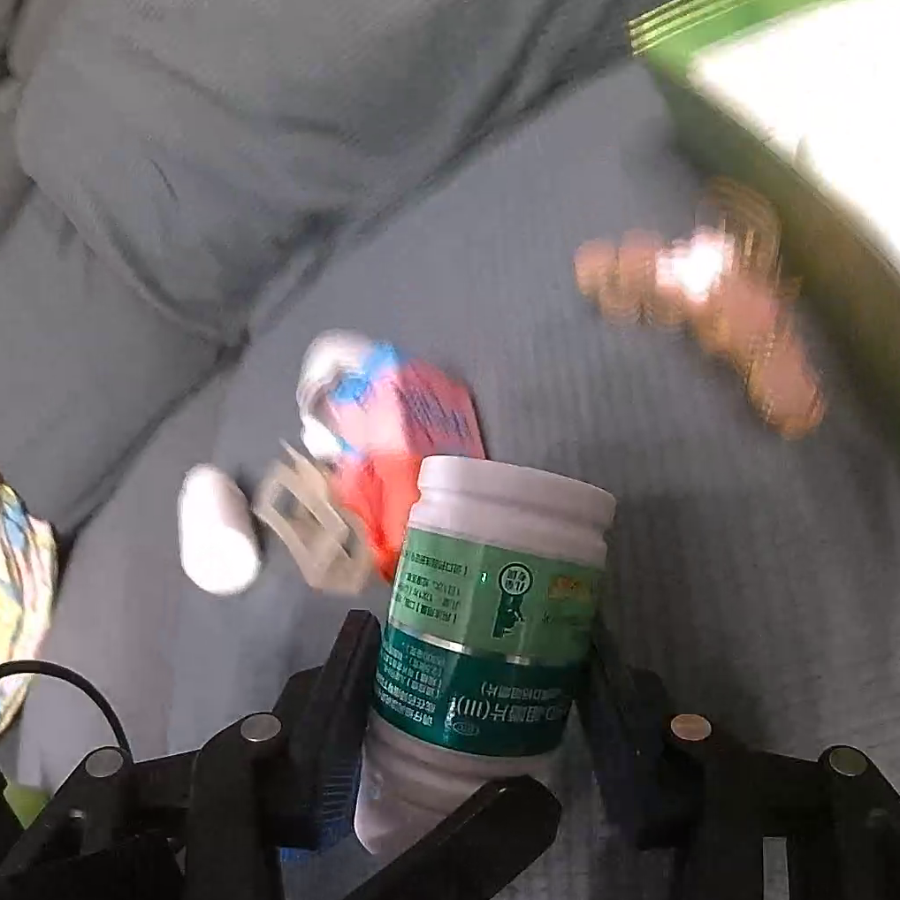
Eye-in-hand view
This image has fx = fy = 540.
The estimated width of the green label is thirty-nine millimetres.
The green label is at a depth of ninety-three millimetres.
